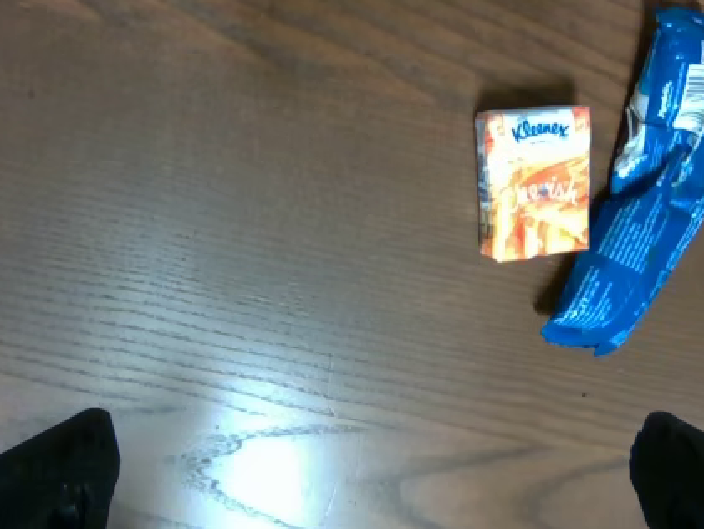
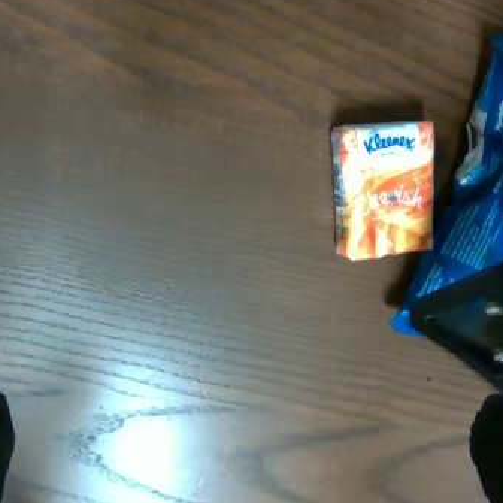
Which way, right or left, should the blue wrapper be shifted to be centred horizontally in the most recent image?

left

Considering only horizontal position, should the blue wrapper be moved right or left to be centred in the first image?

left

